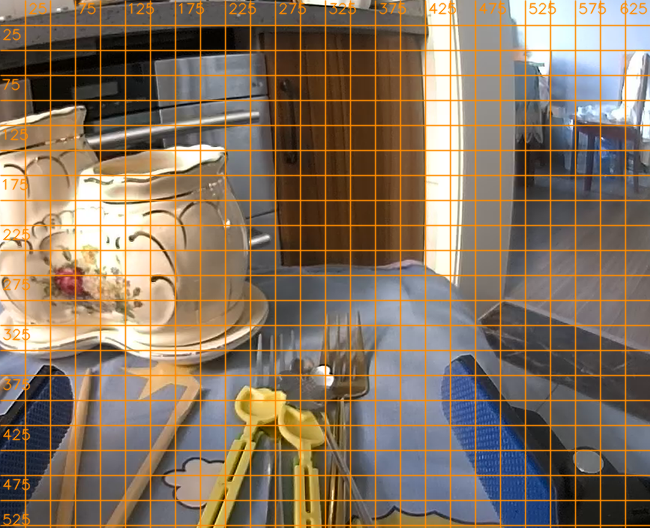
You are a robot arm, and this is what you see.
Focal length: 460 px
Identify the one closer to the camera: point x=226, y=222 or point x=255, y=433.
point x=255, y=433
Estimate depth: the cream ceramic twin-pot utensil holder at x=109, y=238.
21.1cm
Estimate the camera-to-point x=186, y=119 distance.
63.6cm
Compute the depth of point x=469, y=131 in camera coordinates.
99.6cm
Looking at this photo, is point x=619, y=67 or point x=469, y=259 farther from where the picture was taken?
point x=619, y=67
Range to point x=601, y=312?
123.2cm
